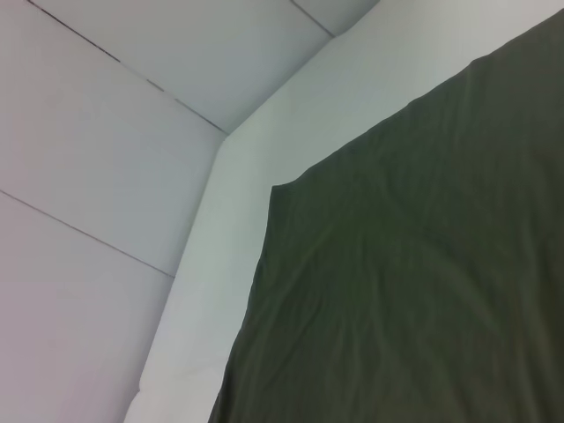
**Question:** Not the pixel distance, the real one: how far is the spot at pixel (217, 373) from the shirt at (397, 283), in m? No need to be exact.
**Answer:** 0.31 m

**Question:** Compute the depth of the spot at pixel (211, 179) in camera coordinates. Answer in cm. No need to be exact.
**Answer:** 116 cm

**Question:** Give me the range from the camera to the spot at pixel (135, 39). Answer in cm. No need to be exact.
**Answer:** 106 cm

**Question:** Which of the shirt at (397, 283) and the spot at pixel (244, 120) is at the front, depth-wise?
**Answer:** The shirt at (397, 283)

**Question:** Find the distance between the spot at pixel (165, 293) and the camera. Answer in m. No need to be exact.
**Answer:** 1.01 m

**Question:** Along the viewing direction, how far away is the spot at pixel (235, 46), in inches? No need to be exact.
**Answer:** 41 in

